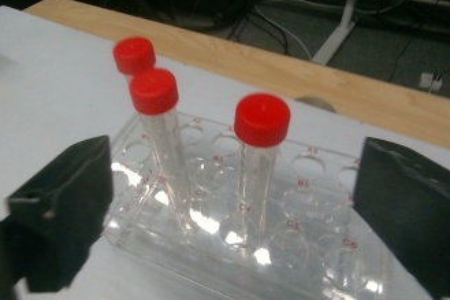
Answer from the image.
Query: Is the cap located at <263, 111>'s width under 0.008 meters?
Result: Nope
